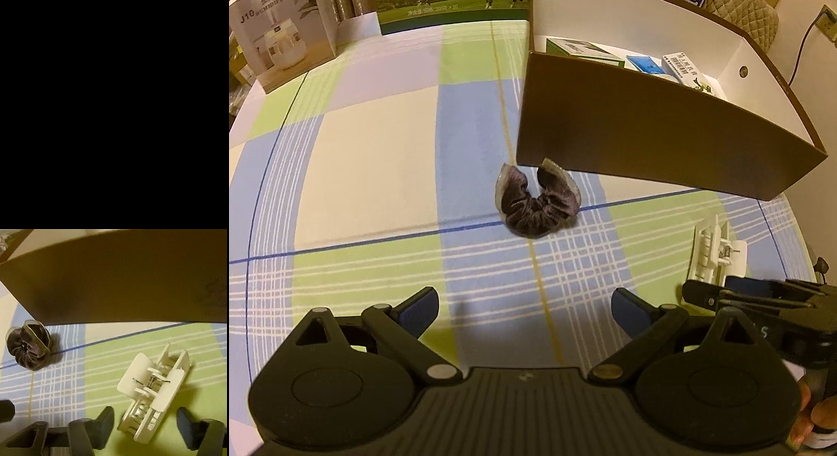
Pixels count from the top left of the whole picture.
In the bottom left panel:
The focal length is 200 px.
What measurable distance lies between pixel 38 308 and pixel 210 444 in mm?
231

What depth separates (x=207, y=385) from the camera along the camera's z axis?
0.165m

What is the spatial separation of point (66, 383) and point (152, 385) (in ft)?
0.377

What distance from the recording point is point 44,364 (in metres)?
0.235

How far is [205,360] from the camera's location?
0.177 metres

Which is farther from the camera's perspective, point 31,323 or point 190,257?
point 31,323

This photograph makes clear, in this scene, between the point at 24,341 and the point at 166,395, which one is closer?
the point at 166,395

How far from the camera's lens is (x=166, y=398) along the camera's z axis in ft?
0.384

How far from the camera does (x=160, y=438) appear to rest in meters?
0.153

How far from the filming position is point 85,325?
24.7 centimetres

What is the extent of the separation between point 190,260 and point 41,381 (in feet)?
0.655

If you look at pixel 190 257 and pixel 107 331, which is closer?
pixel 190 257

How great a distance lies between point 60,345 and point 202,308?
16.8 cm

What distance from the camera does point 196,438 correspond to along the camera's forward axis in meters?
0.084

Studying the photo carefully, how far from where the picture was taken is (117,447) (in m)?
0.161

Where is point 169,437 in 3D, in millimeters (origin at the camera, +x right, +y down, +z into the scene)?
(46, 80, 152)

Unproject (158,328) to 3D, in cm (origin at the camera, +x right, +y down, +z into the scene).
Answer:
(4.8, -1.6, 21.4)
